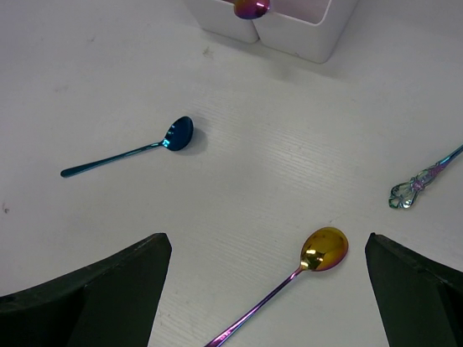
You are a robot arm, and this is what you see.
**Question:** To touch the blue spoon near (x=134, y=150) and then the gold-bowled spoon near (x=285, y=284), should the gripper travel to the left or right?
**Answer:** Right.

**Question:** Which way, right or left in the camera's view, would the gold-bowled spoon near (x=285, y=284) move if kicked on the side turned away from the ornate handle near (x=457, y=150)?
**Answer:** Right.

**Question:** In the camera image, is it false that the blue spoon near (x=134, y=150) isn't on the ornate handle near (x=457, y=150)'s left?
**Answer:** Yes.

